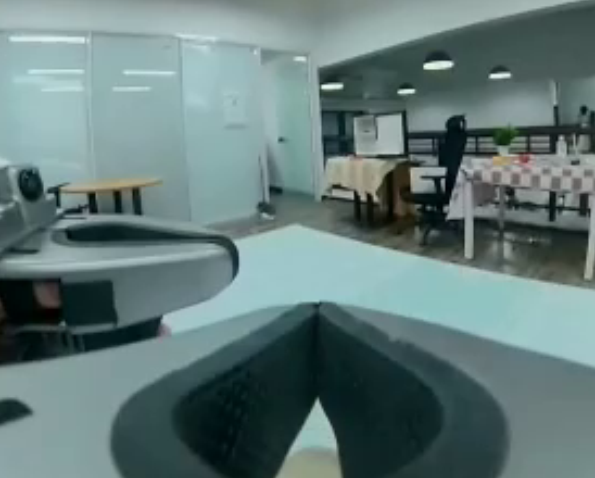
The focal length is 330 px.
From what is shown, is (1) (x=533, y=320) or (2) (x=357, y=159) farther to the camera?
(2) (x=357, y=159)

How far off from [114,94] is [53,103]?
66.1 centimetres

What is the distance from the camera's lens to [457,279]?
2.081 feet

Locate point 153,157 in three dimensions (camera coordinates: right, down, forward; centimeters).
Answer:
(-167.0, -87.0, 354.0)

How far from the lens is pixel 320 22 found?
4104mm

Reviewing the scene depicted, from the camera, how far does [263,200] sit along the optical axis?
4.529m

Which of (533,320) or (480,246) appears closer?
(533,320)

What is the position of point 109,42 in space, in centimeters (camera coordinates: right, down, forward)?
(-212.7, -202.4, 290.6)

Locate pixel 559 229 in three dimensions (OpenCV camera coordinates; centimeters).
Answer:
(233.1, 3.6, 249.9)

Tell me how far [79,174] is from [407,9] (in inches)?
163.73

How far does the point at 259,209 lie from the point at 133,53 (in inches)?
99.49

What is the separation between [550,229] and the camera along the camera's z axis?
2599 millimetres

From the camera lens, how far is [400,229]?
325.8 centimetres

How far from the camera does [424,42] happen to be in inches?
125.88

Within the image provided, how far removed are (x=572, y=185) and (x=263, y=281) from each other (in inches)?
79.49

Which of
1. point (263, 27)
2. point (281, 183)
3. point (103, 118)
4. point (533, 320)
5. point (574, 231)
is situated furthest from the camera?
point (281, 183)

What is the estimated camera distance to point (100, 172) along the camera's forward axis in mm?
3263

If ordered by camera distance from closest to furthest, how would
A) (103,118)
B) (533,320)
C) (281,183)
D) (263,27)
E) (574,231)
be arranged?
(533,320), (574,231), (103,118), (263,27), (281,183)

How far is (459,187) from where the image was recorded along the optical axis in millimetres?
2246

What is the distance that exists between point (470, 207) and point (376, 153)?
1.217 m

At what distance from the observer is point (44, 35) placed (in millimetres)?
2544

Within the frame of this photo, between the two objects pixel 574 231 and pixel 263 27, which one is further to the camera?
pixel 263 27

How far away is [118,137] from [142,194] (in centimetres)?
68.7
